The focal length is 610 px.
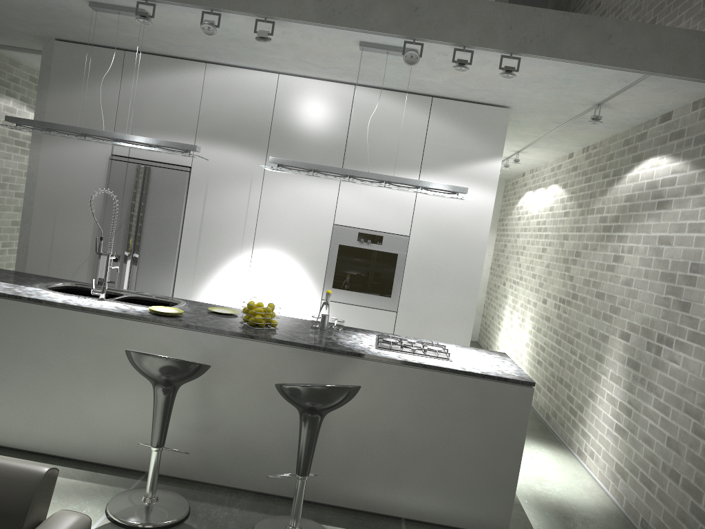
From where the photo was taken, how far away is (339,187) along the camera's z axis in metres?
5.56

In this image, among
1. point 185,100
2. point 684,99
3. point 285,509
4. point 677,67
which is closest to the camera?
point 285,509

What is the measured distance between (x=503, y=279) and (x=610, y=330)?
4665mm

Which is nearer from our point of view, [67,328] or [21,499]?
[21,499]

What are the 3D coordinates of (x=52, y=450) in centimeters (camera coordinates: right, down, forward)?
(-188, 116, 382)

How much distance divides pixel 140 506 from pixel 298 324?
157 centimetres

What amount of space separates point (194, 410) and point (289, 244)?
7.10 feet

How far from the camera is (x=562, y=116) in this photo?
5.50 meters

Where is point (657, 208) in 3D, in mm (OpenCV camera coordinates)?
(2337, -429, 4673)

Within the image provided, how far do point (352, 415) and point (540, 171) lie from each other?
5939 mm

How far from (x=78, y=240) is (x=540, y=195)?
5813 millimetres

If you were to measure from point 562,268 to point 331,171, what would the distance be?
3.62 m

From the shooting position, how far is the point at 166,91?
18.3 ft

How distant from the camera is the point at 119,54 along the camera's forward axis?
558cm

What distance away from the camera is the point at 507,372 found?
12.5 ft

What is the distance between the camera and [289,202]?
18.3ft

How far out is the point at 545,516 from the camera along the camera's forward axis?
13.5 ft

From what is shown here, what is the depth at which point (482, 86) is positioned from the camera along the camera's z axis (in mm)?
4906

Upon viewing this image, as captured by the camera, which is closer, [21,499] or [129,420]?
[21,499]

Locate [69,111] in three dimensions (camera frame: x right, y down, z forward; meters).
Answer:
(-2.61, -1.41, 5.63)

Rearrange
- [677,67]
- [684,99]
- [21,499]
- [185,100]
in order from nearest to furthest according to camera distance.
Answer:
[21,499]
[677,67]
[684,99]
[185,100]

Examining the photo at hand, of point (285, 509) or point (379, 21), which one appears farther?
point (379, 21)

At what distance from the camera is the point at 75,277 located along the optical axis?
5.71m
